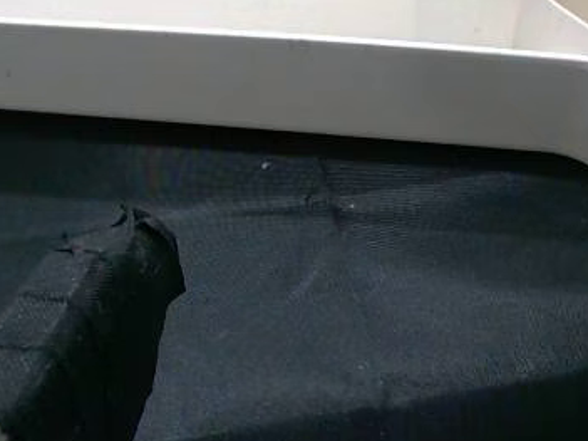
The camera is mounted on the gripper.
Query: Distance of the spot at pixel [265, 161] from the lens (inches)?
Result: 8.6
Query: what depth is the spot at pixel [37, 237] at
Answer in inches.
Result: 8.1
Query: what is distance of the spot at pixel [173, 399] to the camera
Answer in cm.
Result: 16.2
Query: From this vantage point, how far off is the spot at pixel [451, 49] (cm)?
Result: 19.7
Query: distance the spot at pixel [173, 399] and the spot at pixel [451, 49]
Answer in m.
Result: 0.120
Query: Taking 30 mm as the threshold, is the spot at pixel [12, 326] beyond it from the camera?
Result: Yes.
